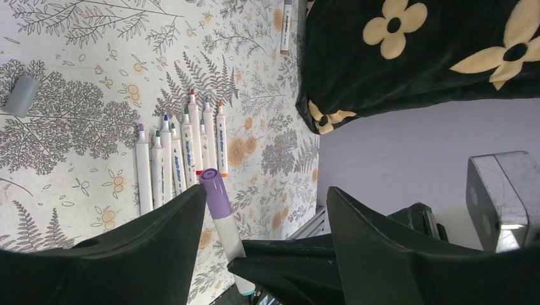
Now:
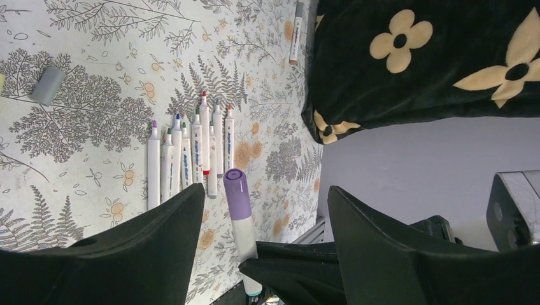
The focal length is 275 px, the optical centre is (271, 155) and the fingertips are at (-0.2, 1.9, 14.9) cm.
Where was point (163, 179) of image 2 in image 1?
[155, 183]
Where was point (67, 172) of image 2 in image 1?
[52, 184]
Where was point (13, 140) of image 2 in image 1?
out of view
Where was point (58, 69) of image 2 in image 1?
[31, 77]
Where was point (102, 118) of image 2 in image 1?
[85, 125]
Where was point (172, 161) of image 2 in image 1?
[163, 164]
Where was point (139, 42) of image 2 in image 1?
[119, 42]
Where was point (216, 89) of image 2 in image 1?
[204, 86]
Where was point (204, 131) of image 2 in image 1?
[194, 131]
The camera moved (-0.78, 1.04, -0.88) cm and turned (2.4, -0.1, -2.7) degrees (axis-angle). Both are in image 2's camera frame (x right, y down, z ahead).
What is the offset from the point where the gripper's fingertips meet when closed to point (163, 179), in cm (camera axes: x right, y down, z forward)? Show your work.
Same point in image 1: (155, 183)
Lens distortion: small
Corrected for the turn = (155, 183) rotated by (-2.4, 0.1, 2.7) degrees = (154, 189)
Disparity in y = 189 - 179 = 10 px
Pixels from centre = 189 - 155 = 34 px
Depth = (focal length * move down - pixels from centre * move ahead) / disparity = (275 * 1.04 - 34 * (-0.88)) / 10 = (286 - (-29.92)) / 10 = 315.92 / 10 = 31.6 cm
Right of the camera = (x - centre x) * depth / focal length = (163 - 271) * 31.6 / 275 = -12.4 cm
Down from the camera = (y - centre y) * depth / focal length = (179 - 155) * 31.6 / 275 = 2.8 cm
From the fingertips = (right, down, depth) - fingertips = (-12.4, 2.8, 31.6) - (-0.2, 1.9, 14.9) = (-12.2, 0.9, 16.7) cm
Between the fingers? no
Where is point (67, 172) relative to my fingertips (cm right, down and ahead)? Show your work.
Same point in image 1: (52, 184)
Lens distortion: small
Corrected for the turn = (52, 184) rotated by (-2.4, 0.1, 2.7) degrees = (50, 185)
Disparity in x = 50 - 67 = -17 px
Pixels from centre = 50 - 271 = -221 px
Depth = (focal length * move right - pixels from centre * move ahead) / disparity = (275 * (-0.78) - (-221) * (-0.88)) / (-17) = (-214.5 - 194.48) / (-17) = -408.98 / (-17) = 24.1 cm
Right of the camera ~ -18.2 cm
Down from the camera ~ 1.5 cm
From the fingertips = (right, down, depth) - fingertips = (-18.2, 1.5, 24.1) - (-0.2, 1.9, 14.9) = (-18.0, -0.4, 9.2) cm
Between the fingers? no
